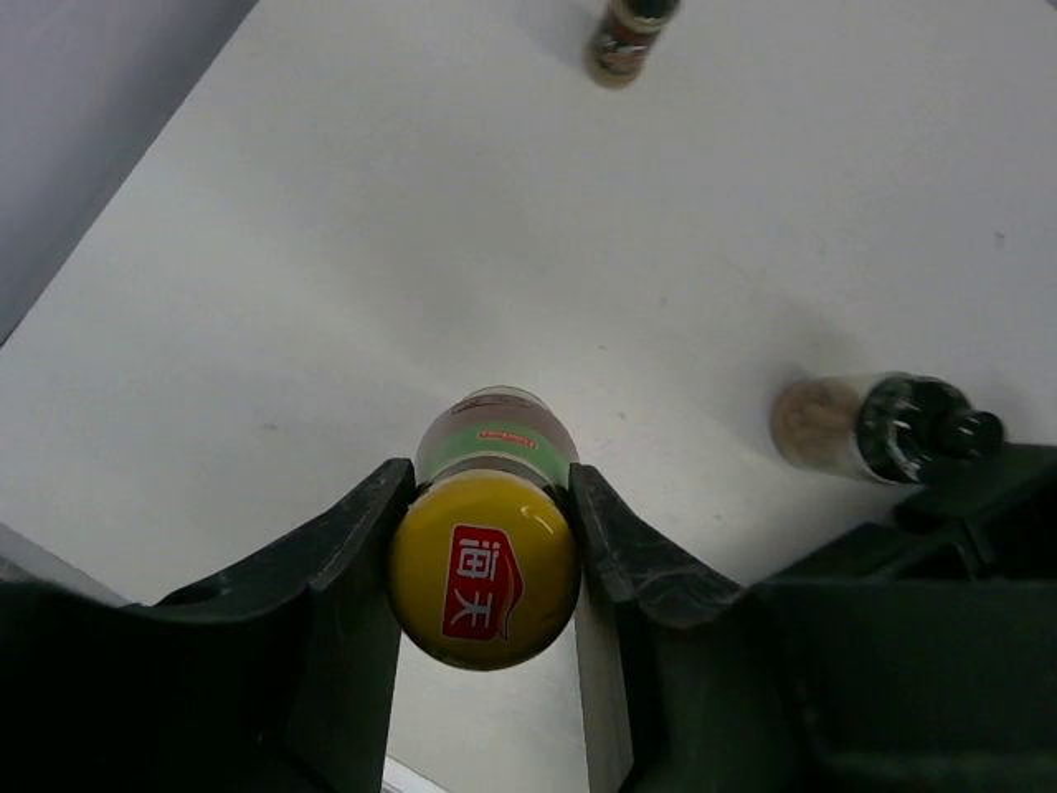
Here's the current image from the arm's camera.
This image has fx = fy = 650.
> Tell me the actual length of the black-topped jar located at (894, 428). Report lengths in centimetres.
12.6 cm end to end.
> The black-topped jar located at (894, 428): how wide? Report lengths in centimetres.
About 5.9 cm, judging by the image.
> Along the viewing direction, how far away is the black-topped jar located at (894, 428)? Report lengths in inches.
Somewhere near 13.4 in.
